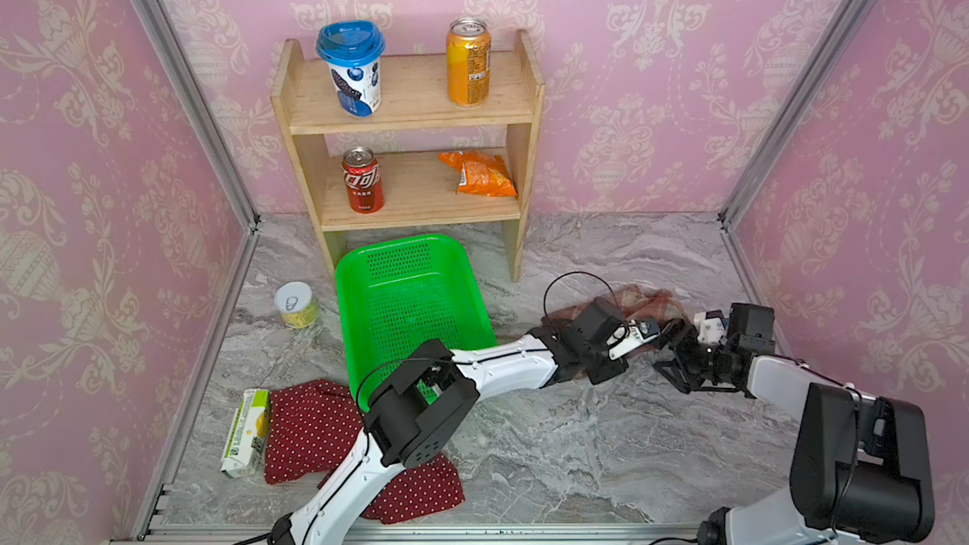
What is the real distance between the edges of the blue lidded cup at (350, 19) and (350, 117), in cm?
13.3
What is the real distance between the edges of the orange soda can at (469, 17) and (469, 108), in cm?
12.5
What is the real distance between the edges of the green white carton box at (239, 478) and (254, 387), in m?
0.150
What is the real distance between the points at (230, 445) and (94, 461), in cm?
18.9
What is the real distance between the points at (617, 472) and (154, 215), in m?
0.928
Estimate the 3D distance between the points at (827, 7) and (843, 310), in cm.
53.9
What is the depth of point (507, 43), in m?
0.910
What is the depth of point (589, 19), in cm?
88.7
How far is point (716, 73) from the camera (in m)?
0.970
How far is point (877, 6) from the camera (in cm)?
82.8
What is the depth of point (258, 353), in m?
0.999
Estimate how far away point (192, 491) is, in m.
0.838
